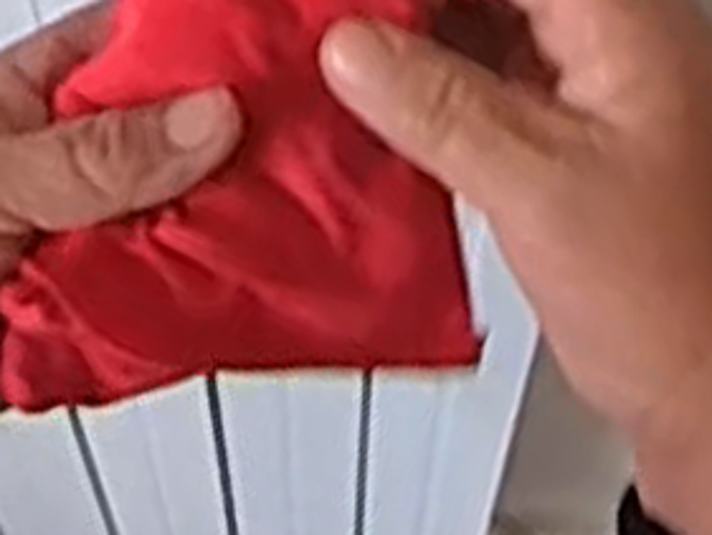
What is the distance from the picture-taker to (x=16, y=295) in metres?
0.438

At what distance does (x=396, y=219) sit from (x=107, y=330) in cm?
7.1

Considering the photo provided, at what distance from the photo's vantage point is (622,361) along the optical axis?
422 mm

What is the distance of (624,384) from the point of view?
0.424 meters

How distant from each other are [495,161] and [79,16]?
117mm

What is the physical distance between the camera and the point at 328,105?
438 millimetres

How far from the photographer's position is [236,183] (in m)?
0.443

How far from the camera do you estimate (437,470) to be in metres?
1.175

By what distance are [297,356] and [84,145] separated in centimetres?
7.1

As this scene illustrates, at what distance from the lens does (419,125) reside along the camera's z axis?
42.3 cm

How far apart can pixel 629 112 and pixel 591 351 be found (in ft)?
0.168

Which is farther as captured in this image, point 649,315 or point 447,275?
point 447,275

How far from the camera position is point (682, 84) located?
1.367 feet

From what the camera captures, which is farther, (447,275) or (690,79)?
(447,275)

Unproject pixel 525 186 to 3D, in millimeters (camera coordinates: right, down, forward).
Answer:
(35, -17, 417)

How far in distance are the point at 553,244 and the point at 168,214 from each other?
0.284 feet

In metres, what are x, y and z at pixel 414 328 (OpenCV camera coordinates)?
(0.013, 0.014, 0.461)

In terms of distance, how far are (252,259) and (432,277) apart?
4.3 cm

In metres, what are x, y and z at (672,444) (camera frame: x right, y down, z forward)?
(0.066, 0.037, 0.425)

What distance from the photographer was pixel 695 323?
414mm

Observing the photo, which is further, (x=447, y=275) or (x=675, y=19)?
(x=447, y=275)
